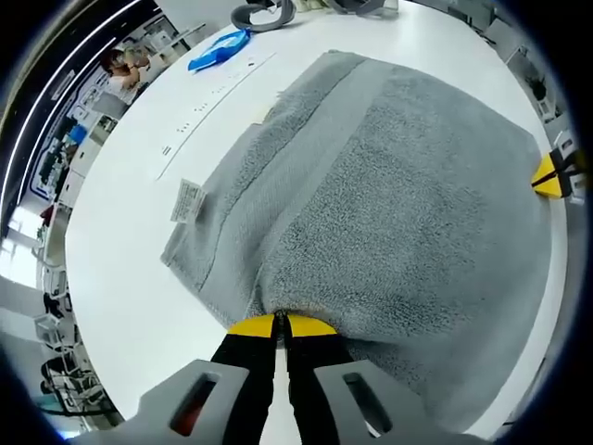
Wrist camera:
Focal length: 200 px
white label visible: yes
